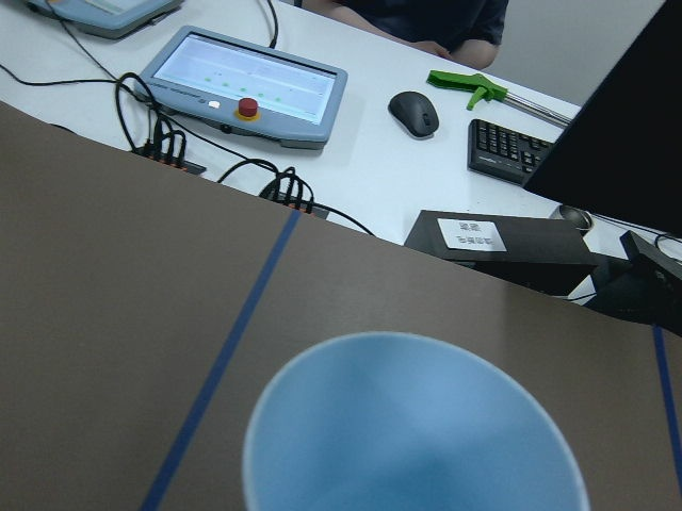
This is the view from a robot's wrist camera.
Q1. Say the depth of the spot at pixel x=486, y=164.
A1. 80 cm

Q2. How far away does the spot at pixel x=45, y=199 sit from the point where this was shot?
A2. 45 cm

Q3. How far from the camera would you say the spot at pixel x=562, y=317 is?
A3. 50 cm

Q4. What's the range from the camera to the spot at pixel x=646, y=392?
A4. 46 cm

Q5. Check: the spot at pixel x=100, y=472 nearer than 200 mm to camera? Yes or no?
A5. no

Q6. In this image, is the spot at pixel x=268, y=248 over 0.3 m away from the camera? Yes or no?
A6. yes

